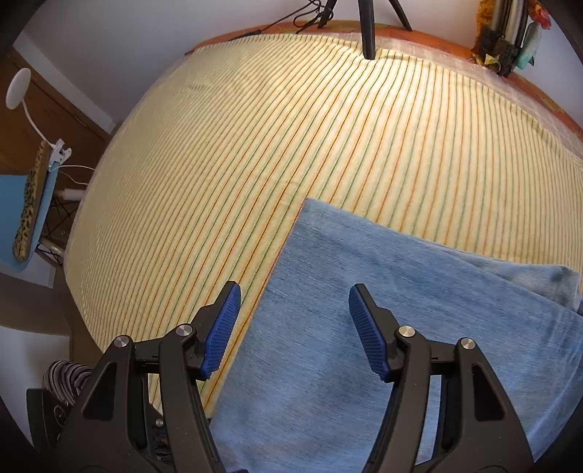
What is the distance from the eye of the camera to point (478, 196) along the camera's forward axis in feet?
0.457

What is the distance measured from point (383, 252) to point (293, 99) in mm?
182

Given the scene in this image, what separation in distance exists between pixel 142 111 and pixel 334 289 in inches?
17.38

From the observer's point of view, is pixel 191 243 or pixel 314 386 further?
pixel 191 243

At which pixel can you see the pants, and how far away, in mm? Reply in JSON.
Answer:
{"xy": [400, 309], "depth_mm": 126}

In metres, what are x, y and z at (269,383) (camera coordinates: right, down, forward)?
(-0.015, 0.105, 0.128)

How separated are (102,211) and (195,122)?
7.79 inches

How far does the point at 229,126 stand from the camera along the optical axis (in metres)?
0.222

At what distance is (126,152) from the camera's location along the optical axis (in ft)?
0.909

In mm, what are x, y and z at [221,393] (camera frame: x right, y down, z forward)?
(-53, 124, 131)

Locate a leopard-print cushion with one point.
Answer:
(31,203)

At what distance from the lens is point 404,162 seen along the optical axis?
0.537ft

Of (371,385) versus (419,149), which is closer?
(371,385)

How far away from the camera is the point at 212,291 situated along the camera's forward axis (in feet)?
0.549

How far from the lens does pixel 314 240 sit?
0.498 feet

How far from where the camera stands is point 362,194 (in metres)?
0.163

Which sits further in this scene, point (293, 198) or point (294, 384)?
point (293, 198)

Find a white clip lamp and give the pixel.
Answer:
[18,87]

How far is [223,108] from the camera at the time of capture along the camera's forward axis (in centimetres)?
23.7

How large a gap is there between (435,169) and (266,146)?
152mm
